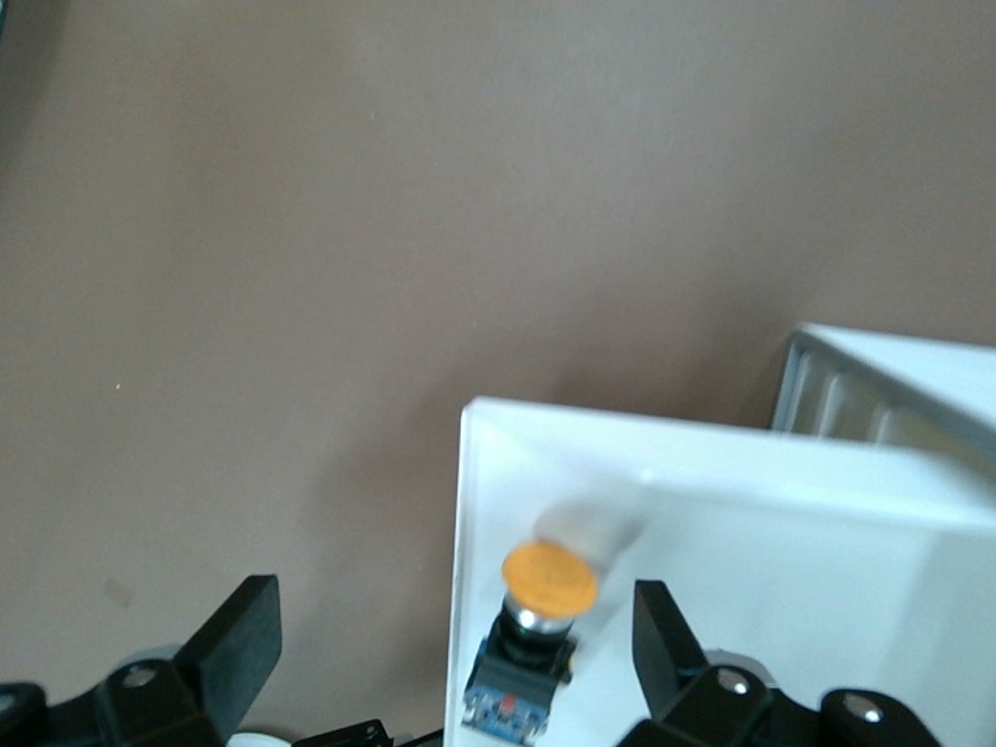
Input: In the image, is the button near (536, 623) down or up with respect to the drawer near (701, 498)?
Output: down
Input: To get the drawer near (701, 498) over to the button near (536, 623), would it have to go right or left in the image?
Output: left
